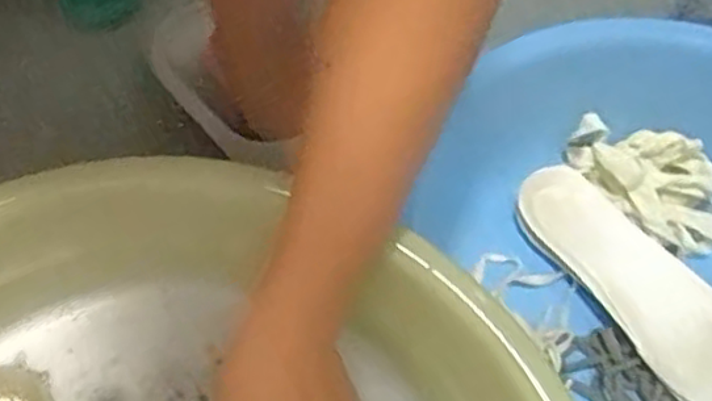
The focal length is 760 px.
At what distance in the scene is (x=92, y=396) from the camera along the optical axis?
1.326ft

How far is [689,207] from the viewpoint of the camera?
0.581 metres

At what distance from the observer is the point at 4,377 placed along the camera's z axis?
0.400 metres

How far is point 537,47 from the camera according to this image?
23.47 inches

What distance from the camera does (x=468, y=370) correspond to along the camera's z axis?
0.385m

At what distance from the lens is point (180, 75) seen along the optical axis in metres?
0.554

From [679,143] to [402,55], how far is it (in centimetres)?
33.1

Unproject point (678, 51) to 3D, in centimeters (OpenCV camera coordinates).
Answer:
(20.7, -9.5, 57.0)

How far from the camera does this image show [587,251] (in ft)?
1.832

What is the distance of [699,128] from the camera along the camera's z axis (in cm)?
58.1

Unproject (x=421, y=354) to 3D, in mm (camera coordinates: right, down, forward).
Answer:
(31, 82, 403)

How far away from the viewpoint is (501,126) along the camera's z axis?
0.615m

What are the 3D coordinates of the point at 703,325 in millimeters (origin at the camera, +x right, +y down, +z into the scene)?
(222, 86, 545)
